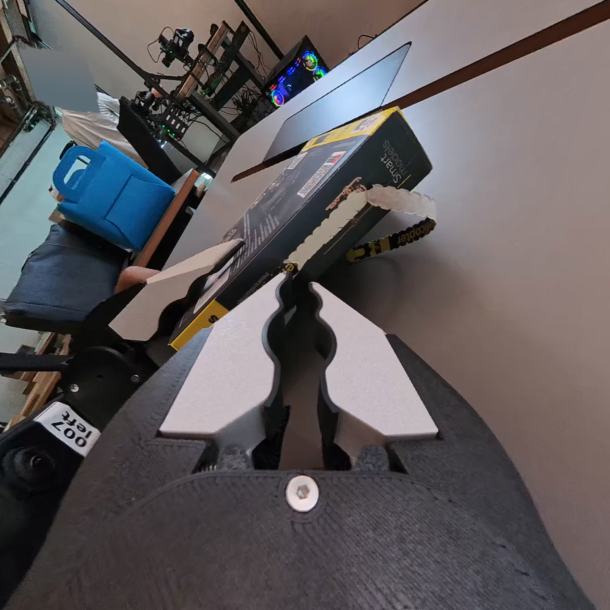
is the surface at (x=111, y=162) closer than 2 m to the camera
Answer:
yes
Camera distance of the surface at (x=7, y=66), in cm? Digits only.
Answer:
458.3
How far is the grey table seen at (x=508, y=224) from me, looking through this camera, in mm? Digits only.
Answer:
146
